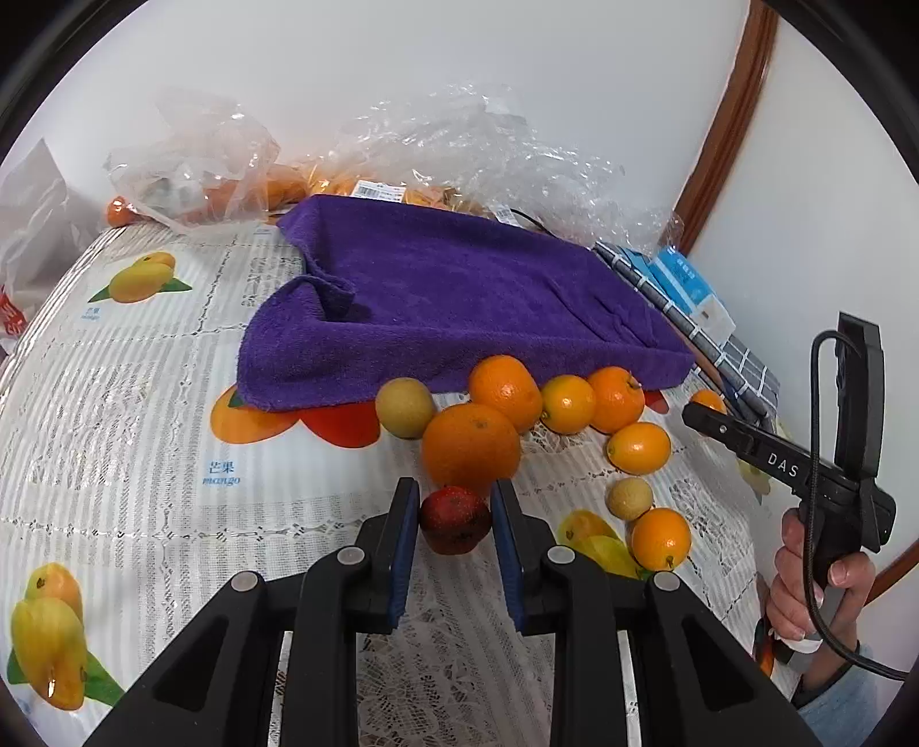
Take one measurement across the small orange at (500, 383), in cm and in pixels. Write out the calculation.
True span ≈ 3.9 cm
Edges: (475, 366), (541, 412)
Span in the image = sqrt((541 - 475)^2 + (412 - 366)^2) = 80 px
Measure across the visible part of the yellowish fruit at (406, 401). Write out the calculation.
True span ≈ 2.6 cm
Edges: (389, 431), (419, 381)
Span in the image = sqrt((419 - 389)^2 + (431 - 381)^2) = 58 px
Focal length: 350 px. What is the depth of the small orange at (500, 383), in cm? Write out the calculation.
Distance from the camera = focal length * true span / span in the image = 350 * 3.9 / 80 = 17.1 cm
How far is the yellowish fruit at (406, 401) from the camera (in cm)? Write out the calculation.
Distance from the camera = focal length * true span / span in the image = 350 * 2.6 / 58 = 15.7 cm
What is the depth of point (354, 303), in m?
0.214
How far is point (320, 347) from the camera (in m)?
0.142
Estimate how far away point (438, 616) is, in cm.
10.9
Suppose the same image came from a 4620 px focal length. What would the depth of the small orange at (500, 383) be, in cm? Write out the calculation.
Distance from the camera = focal length * true span / span in the image = 4620 * 3.9 / 80 = 225.2 cm
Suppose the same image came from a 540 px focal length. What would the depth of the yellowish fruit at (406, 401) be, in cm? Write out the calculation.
Distance from the camera = focal length * true span / span in the image = 540 * 2.6 / 58 = 24.2 cm
